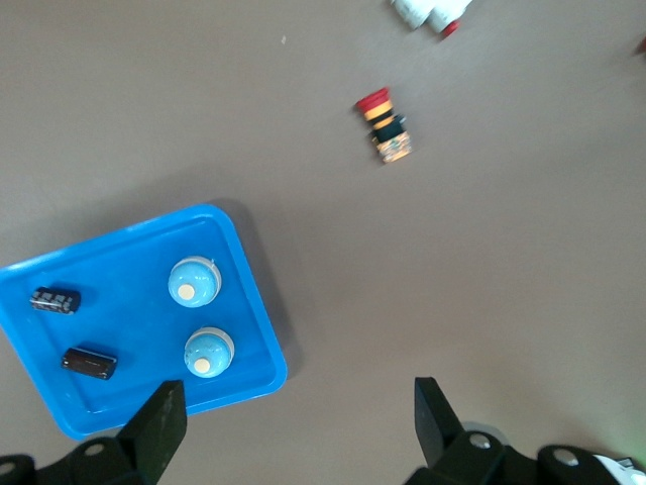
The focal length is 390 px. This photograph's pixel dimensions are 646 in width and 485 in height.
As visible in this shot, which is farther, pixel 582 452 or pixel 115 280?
pixel 115 280

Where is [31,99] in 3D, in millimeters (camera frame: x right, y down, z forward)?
(-346, -170, 457)

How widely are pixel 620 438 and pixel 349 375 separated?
0.406 m

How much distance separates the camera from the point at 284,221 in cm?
48.9

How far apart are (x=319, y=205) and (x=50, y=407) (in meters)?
0.447

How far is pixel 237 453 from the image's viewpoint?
579 mm

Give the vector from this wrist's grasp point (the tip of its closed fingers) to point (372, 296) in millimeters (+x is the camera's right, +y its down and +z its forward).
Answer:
(73, 9, 348)

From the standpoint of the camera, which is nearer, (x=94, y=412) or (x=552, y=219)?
(x=552, y=219)

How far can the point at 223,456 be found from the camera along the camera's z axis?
0.581m

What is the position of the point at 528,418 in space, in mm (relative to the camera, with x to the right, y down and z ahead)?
(292, 251, 556)

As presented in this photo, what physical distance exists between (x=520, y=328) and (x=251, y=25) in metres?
0.503

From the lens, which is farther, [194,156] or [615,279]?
[615,279]

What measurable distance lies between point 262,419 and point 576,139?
552 millimetres

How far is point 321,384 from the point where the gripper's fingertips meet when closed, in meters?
0.407

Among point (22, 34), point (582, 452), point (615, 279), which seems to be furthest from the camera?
point (615, 279)

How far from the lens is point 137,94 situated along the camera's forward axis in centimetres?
45.4

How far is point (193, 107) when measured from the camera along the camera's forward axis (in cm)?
45.6

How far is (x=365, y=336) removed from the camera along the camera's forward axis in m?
0.527

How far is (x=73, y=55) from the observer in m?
0.444

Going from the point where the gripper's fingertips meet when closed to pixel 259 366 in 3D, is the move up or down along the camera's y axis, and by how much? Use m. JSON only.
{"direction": "down", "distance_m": 0.108}

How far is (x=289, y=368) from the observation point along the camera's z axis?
1.778 feet

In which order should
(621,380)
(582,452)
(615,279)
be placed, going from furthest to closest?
(621,380)
(615,279)
(582,452)

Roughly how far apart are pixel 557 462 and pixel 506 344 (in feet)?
1.572

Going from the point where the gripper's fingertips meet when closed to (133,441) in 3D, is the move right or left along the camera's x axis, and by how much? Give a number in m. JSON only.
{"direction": "left", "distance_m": 0.045}

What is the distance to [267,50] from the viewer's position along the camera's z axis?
43.9cm

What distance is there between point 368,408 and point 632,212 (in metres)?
0.426

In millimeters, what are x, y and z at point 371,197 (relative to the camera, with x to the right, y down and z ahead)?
(57, -57, 480)
